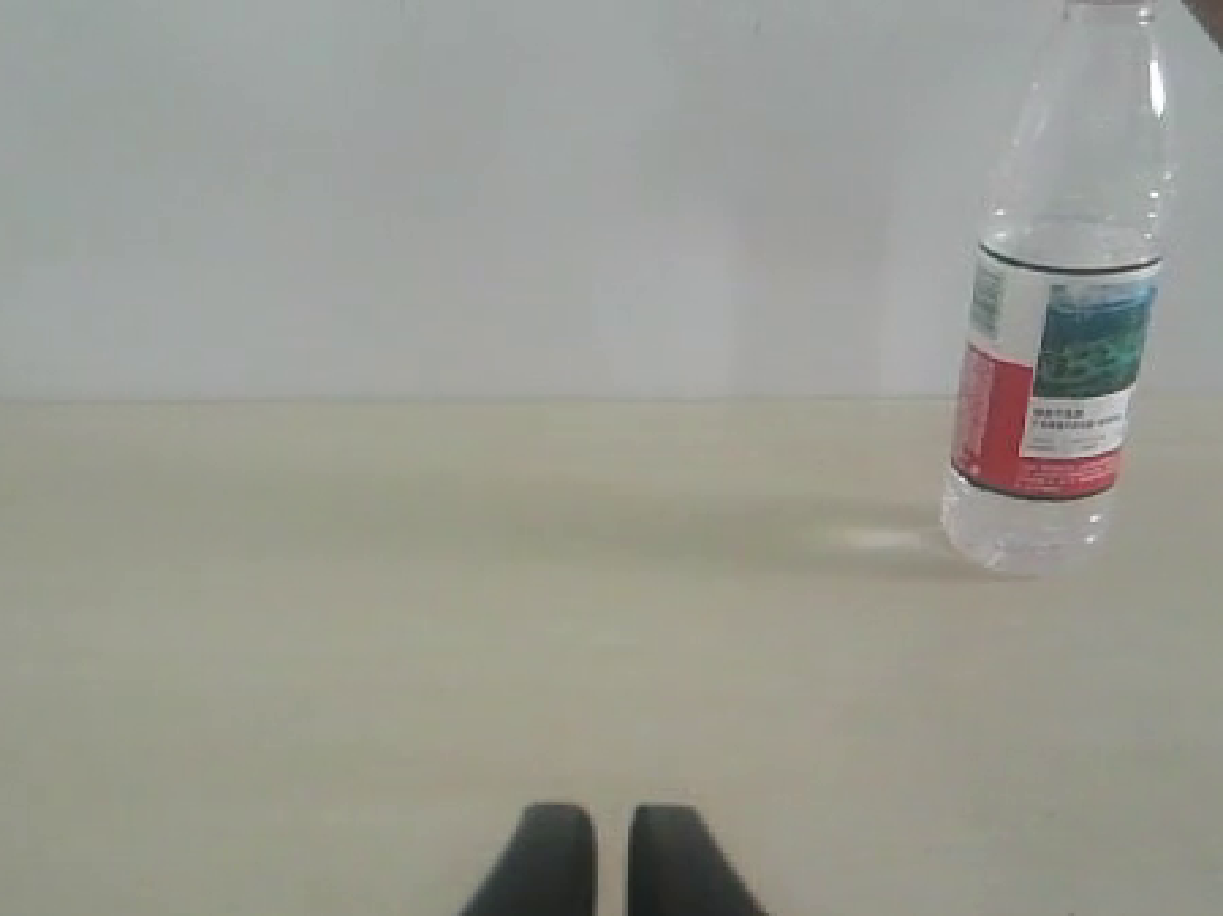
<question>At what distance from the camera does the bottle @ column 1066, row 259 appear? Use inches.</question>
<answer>18.3 inches</answer>
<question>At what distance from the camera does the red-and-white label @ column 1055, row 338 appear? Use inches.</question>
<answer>18.8 inches</answer>
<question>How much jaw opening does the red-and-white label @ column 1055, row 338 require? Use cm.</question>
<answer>6.0 centimeters</answer>
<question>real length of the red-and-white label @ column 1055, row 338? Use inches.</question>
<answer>3.3 inches</answer>
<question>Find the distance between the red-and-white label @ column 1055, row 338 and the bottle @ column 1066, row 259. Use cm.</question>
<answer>2.7 centimeters</answer>
